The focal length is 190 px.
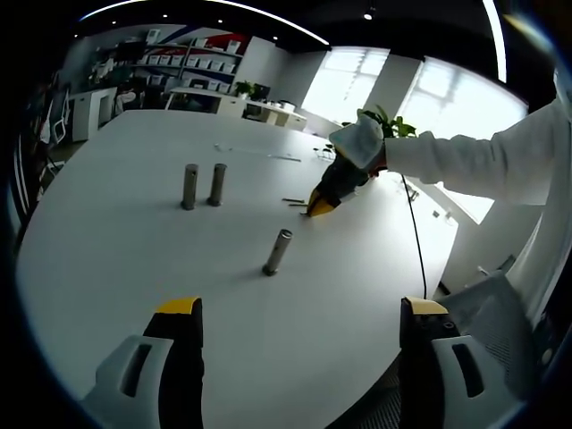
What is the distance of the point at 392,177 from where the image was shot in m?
1.357

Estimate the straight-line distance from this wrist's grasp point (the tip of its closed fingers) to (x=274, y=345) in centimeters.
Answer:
7.8

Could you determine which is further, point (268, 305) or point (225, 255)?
point (225, 255)

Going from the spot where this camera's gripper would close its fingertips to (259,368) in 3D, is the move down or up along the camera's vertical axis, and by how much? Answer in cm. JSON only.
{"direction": "down", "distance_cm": 7.5}

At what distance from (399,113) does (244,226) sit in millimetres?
2885

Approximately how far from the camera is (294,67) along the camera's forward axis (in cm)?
395.1

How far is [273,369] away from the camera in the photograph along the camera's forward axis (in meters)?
0.131

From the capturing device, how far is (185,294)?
156mm

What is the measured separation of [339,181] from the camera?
323mm

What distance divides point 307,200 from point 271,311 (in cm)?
27.6

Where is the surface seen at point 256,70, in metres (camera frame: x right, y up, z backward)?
(-1.138, 4.093, -3.945)

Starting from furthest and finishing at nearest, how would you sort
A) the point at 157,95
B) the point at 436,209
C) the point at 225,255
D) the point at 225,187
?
the point at 157,95
the point at 436,209
the point at 225,187
the point at 225,255

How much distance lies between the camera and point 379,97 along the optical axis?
2328mm

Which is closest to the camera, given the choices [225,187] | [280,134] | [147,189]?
[147,189]

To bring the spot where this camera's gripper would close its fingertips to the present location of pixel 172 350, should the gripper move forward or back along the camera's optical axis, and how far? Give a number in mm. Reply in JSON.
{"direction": "back", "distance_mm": 64}

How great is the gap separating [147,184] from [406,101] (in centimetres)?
304.5

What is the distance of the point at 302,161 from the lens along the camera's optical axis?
0.651 m

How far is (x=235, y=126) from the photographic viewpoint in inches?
29.74

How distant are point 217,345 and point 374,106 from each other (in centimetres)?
322.6

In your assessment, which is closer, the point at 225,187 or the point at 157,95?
the point at 225,187

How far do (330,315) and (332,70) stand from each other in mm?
4413

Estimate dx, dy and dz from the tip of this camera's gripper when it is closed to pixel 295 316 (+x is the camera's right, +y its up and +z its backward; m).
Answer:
(-0.007, -0.048, -0.072)

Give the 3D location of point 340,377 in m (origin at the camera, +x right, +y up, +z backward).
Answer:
(0.044, -0.163, -0.140)

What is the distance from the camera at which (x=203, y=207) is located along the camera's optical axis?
26.8 cm

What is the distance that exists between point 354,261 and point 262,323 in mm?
193

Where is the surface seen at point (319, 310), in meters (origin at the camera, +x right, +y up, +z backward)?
(0.025, -0.108, -0.206)
